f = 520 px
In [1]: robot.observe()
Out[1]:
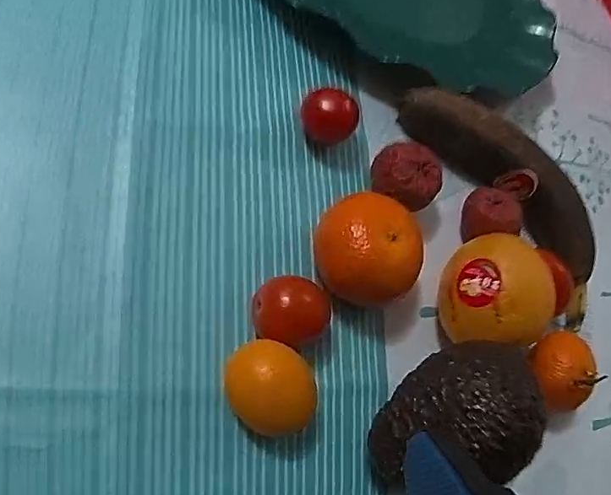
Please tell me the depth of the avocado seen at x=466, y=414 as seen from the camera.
About 6.7 inches

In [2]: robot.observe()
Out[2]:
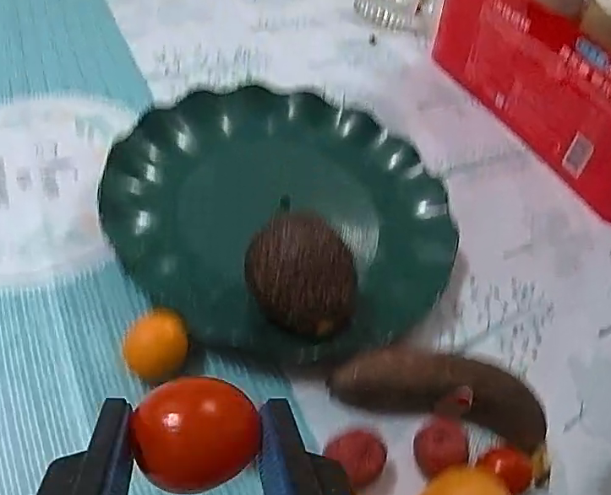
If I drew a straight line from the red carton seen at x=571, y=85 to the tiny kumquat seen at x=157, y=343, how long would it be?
About 16.3 inches

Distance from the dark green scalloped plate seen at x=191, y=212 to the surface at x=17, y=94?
About 8.5 inches

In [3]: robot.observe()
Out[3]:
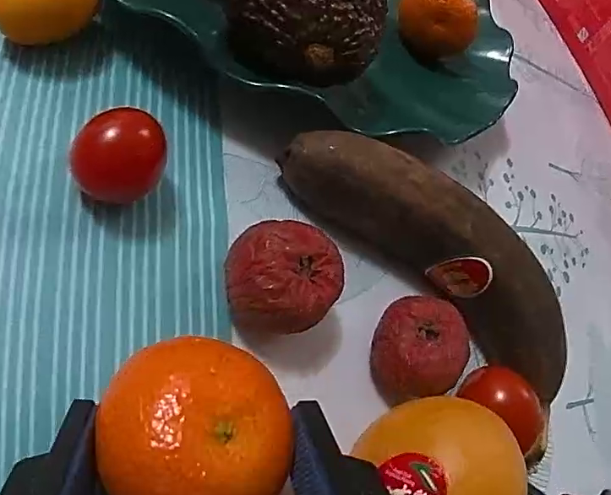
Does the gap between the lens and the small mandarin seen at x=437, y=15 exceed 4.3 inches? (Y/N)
Y

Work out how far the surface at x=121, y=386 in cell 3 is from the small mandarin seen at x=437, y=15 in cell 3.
About 8.4 inches

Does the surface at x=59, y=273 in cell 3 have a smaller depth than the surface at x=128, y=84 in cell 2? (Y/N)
Y

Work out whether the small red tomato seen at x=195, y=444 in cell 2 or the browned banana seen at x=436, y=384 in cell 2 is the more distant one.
The browned banana

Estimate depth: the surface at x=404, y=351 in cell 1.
About 8.9 inches

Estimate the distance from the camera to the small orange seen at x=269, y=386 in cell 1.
About 6.8 inches

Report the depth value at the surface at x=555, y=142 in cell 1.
About 12.4 inches

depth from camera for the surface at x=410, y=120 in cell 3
About 7.8 inches

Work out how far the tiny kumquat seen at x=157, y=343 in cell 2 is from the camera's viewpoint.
About 10.0 inches

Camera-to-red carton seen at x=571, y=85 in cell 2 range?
About 16.4 inches

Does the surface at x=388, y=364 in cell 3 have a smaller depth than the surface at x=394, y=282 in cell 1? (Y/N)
Y

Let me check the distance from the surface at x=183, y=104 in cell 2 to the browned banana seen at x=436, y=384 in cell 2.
About 10.6 inches

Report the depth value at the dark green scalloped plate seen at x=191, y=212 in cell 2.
About 13.4 inches

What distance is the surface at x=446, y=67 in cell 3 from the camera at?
About 9.8 inches

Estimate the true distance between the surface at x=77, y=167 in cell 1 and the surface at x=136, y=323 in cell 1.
About 2.8 inches

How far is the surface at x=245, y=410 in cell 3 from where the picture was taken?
About 4.0 inches

